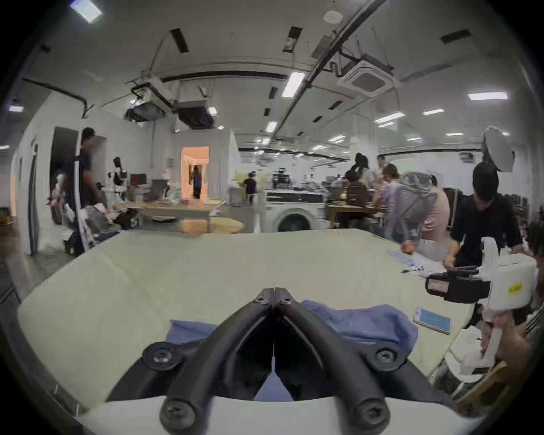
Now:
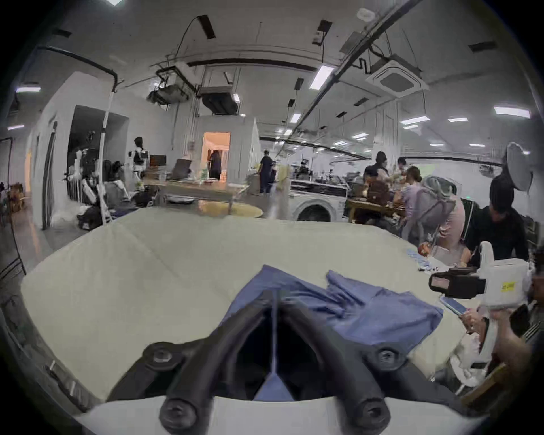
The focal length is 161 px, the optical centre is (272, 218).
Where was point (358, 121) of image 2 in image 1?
[334, 124]
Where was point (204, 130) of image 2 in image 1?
[182, 146]
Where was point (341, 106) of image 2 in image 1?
[316, 111]
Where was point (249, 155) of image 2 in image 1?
[228, 167]
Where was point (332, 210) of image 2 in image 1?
[311, 217]
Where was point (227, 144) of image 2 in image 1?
[206, 158]
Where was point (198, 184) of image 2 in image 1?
[174, 205]
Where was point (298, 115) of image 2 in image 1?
[275, 123]
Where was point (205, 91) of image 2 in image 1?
[181, 106]
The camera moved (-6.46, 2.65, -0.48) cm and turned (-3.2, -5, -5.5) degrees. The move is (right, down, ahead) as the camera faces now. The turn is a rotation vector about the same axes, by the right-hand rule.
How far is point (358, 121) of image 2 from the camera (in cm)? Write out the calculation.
Same point in image 1: (334, 124)
Lens distortion: too large to triangulate
Depth ≈ 618.3 cm
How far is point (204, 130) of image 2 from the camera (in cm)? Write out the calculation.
Same point in image 1: (182, 146)
Lens distortion: too large to triangulate
Depth ≈ 523.7 cm
